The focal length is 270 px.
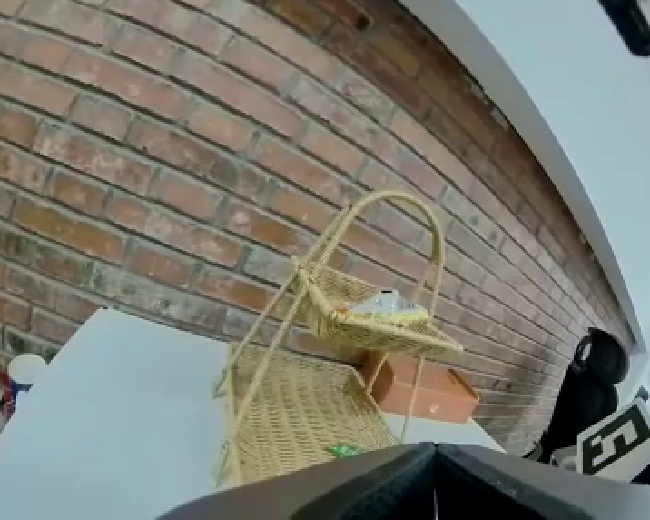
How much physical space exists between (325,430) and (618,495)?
0.37 m

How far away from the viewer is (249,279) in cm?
51.0

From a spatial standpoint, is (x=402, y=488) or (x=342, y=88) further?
(x=342, y=88)

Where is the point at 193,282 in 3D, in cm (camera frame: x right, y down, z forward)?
(-22.8, 3.3, 48.8)

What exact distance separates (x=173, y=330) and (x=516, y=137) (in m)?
0.85

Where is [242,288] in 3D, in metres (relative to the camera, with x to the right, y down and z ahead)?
(-0.148, 0.047, 0.511)

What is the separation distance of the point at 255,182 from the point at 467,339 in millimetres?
654

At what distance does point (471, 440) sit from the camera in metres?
0.43

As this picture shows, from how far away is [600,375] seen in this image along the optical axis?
52.3cm

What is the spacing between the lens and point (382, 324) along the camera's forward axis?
20.7 centimetres

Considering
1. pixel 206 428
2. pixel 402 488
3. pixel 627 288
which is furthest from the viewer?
pixel 627 288

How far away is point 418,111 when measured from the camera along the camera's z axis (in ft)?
1.66

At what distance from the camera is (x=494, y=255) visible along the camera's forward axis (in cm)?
63.5

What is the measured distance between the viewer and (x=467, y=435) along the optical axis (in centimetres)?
45.4

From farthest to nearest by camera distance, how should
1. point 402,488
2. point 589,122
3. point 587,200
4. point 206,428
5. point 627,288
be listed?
point 627,288
point 587,200
point 589,122
point 206,428
point 402,488

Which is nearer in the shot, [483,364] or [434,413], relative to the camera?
[434,413]

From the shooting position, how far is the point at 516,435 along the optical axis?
0.95m

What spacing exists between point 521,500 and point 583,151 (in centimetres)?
76.4

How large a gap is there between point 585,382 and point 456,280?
63.9 centimetres

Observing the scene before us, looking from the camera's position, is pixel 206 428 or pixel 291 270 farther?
pixel 291 270

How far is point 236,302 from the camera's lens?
0.51 meters

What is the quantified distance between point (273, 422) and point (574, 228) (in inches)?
41.30

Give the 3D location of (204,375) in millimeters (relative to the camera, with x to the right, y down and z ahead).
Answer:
(-190, 163, 403)
